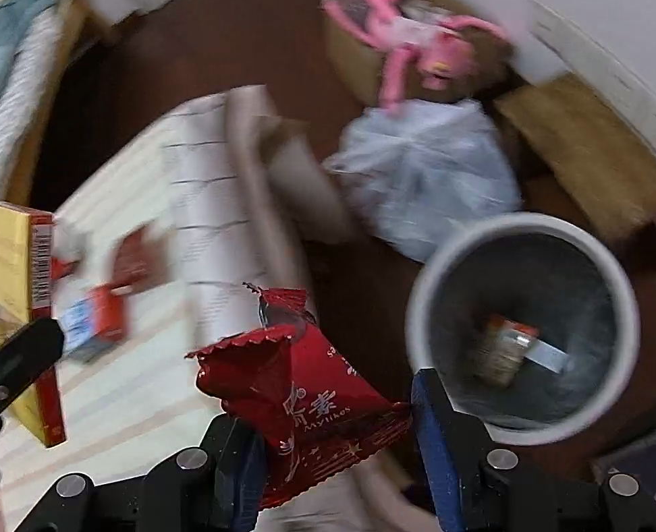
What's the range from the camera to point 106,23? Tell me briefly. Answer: Seen from the camera, point 106,23 lies at a depth of 178 centimeters.
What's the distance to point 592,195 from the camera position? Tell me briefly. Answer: The estimated depth of point 592,195 from the camera is 46 centimeters.
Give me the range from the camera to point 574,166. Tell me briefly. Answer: Point 574,166 sits 49 centimeters from the camera.
